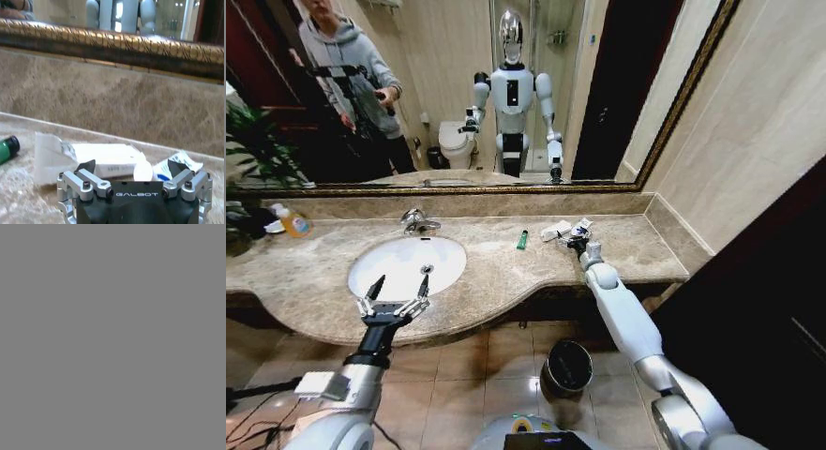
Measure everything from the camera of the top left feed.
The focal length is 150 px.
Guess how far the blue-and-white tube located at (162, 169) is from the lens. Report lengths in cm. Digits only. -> 26.8
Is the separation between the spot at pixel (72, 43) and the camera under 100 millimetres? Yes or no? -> no
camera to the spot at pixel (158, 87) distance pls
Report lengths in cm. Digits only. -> 32.3
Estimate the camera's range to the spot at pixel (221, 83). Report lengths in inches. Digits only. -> 11.4
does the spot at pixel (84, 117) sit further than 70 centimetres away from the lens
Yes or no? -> no
